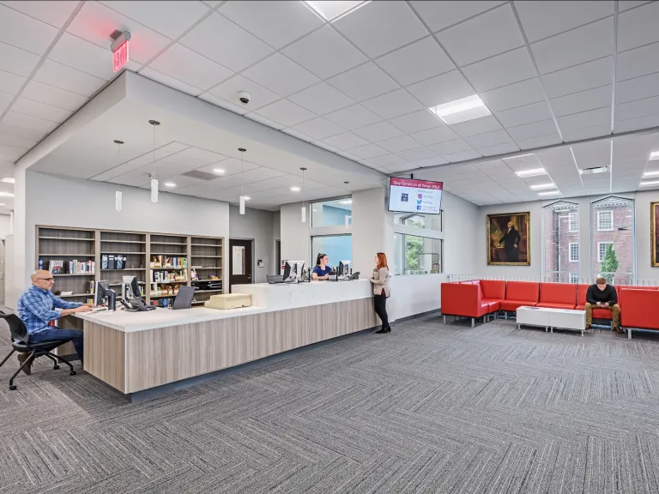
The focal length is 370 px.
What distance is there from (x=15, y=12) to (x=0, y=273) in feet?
45.1

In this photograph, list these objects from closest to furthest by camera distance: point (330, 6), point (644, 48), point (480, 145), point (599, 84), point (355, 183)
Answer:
point (330, 6)
point (644, 48)
point (599, 84)
point (480, 145)
point (355, 183)

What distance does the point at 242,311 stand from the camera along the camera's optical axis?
15.6 feet

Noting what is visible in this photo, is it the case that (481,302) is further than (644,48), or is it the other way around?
(481,302)

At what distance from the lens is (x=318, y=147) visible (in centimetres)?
607

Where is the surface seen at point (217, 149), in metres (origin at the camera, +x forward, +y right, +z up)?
(5.45, -1.66, 1.44)

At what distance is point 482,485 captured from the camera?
2410 millimetres

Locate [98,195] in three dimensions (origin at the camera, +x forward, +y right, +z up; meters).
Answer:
(7.52, -4.72, 1.06)

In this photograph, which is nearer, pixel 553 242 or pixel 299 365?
pixel 299 365

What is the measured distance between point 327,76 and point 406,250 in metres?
5.73

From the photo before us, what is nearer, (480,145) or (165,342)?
(165,342)

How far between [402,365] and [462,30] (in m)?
3.95

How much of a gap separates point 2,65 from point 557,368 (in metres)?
7.18

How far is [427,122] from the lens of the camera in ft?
16.4

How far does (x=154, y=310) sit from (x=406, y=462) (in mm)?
3557

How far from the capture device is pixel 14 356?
568 cm

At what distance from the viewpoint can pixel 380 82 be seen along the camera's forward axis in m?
3.91

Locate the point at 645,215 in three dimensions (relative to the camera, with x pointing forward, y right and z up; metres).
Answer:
(10.04, 8.62, 0.85)

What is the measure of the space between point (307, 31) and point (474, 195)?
8.91 meters

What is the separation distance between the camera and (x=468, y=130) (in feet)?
17.6

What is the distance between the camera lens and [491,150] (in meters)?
6.35

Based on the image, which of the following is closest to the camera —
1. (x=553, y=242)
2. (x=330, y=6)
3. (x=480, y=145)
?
(x=330, y=6)

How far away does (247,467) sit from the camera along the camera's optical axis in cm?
262
